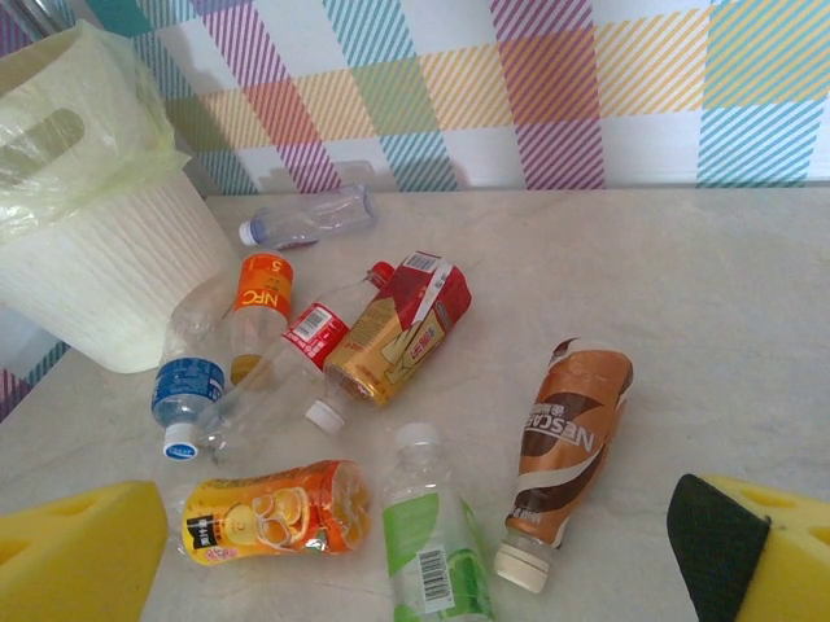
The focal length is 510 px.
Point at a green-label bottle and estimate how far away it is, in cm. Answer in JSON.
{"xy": [435, 538], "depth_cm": 30.6}
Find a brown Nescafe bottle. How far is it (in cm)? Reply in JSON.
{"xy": [571, 436], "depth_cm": 32.2}
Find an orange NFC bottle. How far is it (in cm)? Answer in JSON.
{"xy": [258, 292], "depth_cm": 53.3}
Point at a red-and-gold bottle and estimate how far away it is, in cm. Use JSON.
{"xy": [394, 329], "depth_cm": 42.8}
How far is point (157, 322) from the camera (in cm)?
56.1
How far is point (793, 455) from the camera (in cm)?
32.2
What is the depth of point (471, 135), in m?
0.571
